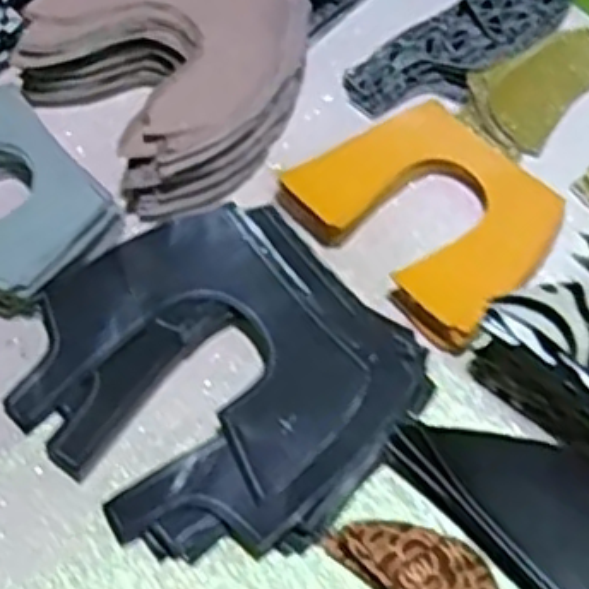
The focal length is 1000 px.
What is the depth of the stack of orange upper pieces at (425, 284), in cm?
62.9
